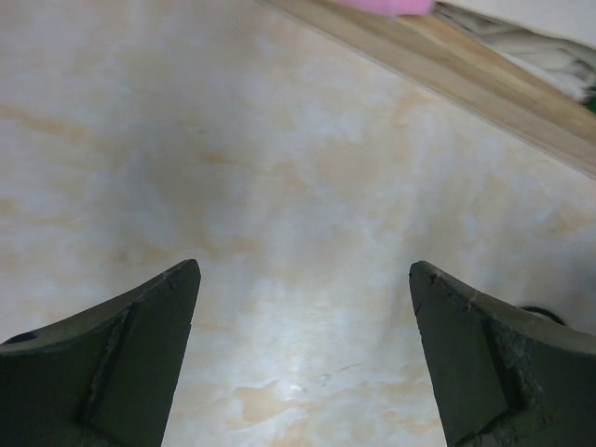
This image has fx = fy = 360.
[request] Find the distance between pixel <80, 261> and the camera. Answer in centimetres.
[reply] Approximately 21.5 centimetres.
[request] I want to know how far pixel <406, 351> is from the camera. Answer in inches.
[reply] Approximately 11.2 inches.
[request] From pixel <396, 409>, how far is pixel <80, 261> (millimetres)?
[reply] Approximately 250 millimetres.
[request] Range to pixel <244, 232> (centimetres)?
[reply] Approximately 24.3 centimetres.
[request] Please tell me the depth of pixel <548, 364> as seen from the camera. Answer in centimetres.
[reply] Approximately 6.5 centimetres.
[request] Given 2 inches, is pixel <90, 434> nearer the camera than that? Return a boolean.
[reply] False
